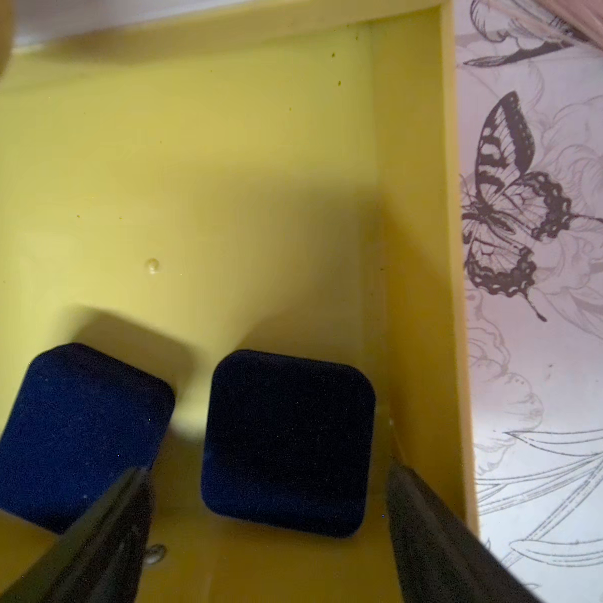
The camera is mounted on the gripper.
the navy brooch box at x=287, y=443 how wide
I need it in centimetres. Just the number. -> 6.0
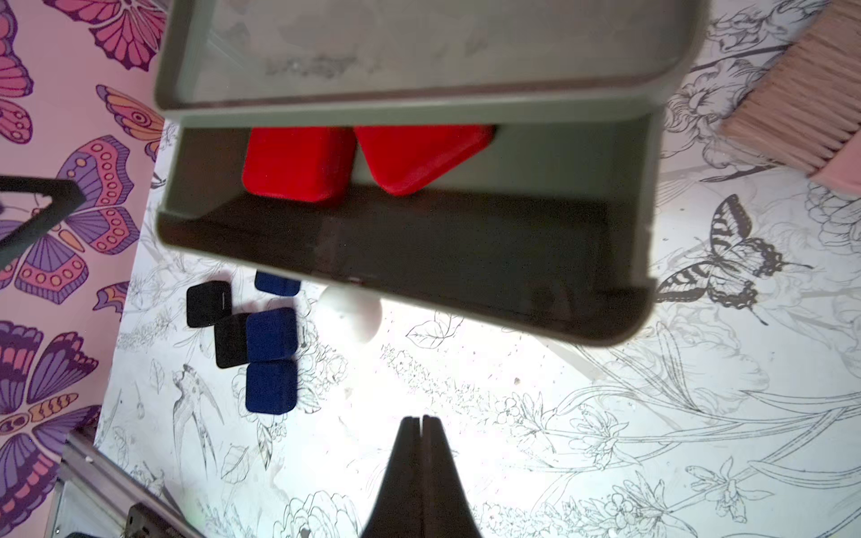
the brooch box at x=272, y=332 how wide
I need it in centimetres. Just the number. -> 6.1
